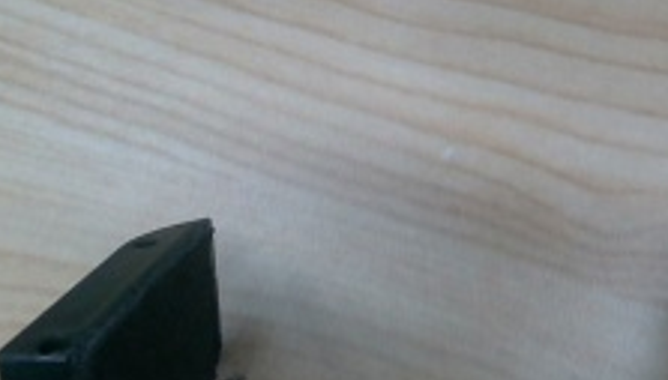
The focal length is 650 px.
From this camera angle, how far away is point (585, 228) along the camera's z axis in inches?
4.27

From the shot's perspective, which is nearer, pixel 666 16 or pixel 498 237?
pixel 498 237

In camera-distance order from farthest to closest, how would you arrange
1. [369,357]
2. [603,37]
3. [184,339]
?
[603,37] > [369,357] > [184,339]

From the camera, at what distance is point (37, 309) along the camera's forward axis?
0.111 meters

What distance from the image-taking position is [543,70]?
0.415 ft

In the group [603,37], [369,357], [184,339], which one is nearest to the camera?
[184,339]

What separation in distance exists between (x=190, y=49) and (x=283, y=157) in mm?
34

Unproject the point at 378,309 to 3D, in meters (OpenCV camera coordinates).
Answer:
(0.007, 0.020, 0.105)

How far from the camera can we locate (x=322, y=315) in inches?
4.16

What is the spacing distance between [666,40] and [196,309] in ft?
0.347

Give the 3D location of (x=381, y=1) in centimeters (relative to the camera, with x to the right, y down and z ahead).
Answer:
(1.0, -4.0, 14.0)

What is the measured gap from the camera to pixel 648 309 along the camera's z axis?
0.100m

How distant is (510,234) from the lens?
10.9 centimetres

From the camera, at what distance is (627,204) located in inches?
4.32

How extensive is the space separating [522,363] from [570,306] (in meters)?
0.013

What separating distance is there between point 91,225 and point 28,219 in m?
0.012

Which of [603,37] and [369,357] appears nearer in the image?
[369,357]

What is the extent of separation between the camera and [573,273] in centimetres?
10.4

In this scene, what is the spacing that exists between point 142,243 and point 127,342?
0.019 meters

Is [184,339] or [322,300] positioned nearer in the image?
[184,339]

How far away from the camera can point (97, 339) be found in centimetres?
6.3

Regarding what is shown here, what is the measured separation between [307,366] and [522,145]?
56 millimetres

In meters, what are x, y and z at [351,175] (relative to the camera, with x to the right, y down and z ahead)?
(0.004, -0.003, 0.119)
